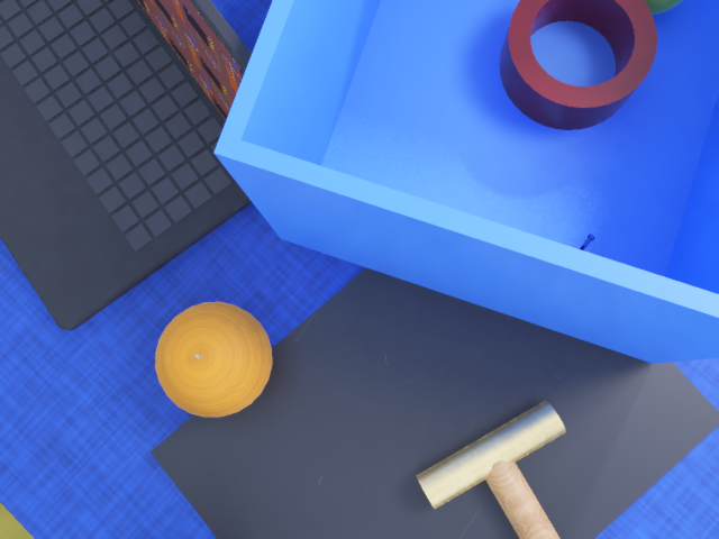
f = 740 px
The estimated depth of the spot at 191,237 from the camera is 58 centimetres.
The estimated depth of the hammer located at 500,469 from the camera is 53 centimetres.
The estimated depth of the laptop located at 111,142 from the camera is 60 centimetres.
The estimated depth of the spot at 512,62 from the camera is 55 centimetres.
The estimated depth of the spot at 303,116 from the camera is 48 centimetres.
